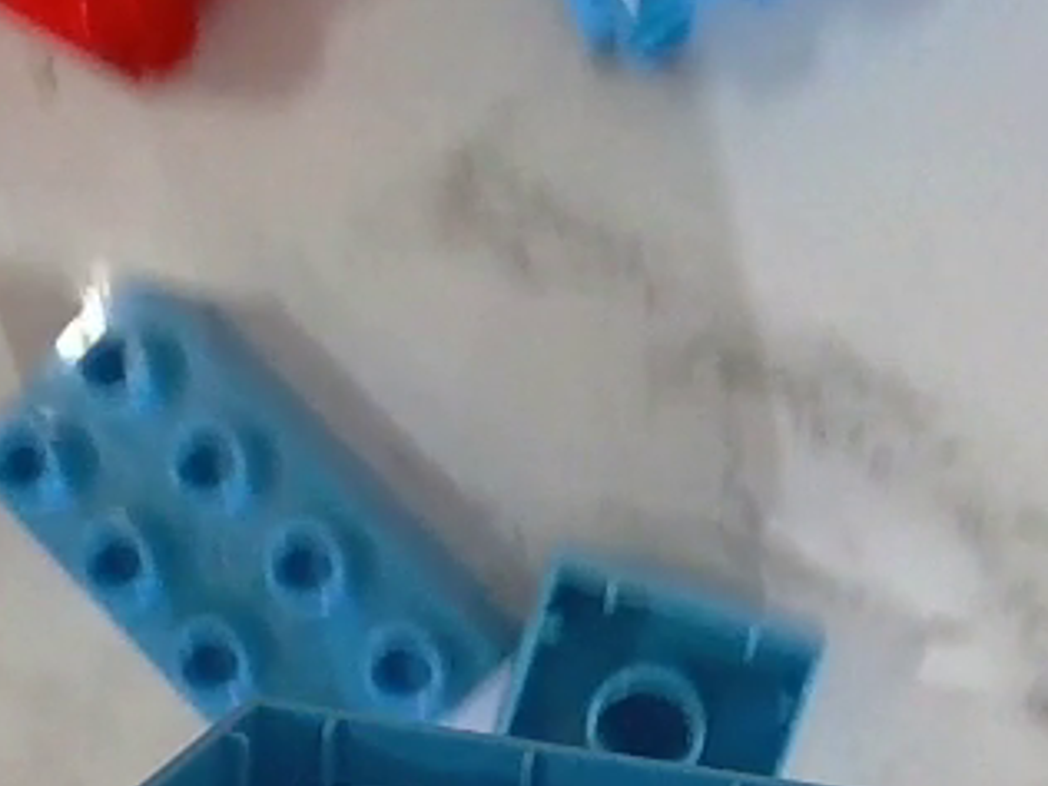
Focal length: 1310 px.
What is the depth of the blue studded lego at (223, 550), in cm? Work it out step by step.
True size ≈ 3.3 cm
Edge pixels: (134, 639), (337, 439)
Apparent size = sqrt((337 - 134)^2 + (639 - 439)^2) = 285 px
Depth = focal length * true size / apparent size = 1310 * 3.3 / 285 = 15.2 cm
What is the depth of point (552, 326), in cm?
16.4
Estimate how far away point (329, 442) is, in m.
0.161
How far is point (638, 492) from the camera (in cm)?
16.4
